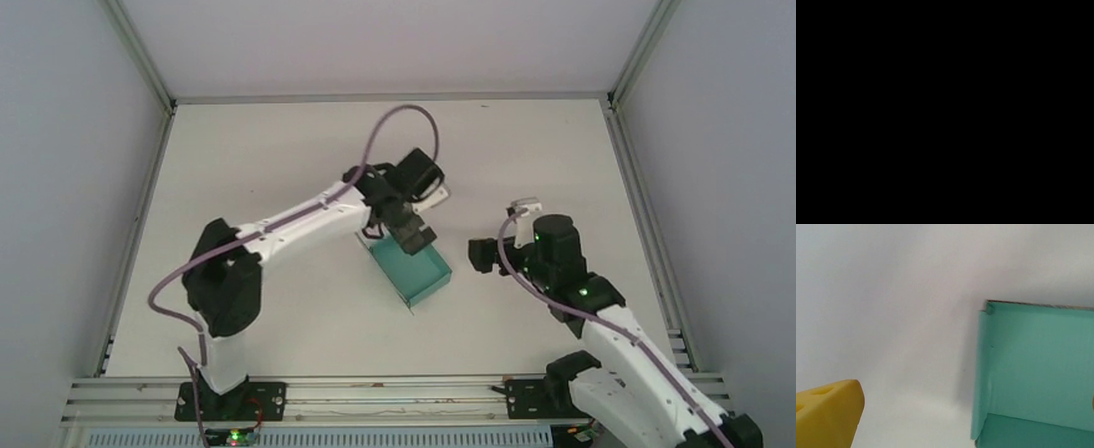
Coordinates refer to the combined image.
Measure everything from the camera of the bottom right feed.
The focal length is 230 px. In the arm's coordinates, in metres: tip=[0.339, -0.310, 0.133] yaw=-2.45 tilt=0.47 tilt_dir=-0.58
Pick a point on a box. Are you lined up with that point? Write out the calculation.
Box: at (1068, 371)
Spot straight below the gripper: (1002, 343)
Gap right in the picture ≈ 0.058 m
Gap up in the picture ≈ -0.023 m
Picture right, in the arm's axes = (cos(yaw), sin(yaw)) = (cos(-2.45), sin(-2.45)) = (-0.770, -0.638)
Picture up, in the arm's axes = (-sin(yaw), cos(yaw)) = (0.638, -0.770)
Move = gap right × picture right + gap up × picture up = 0.058 × (-0.770, -0.638) + (-0.023) × (0.638, -0.770) = (-0.059, -0.019) m
New position = tip + move = (0.339, -0.310) + (-0.059, -0.019) = (0.280, -0.329) m
Length of the move = √((-0.059)² + (-0.019)²) = 0.062 m
Lined up (within 0.02 m)? 0.062 ≥ 0.02, so no
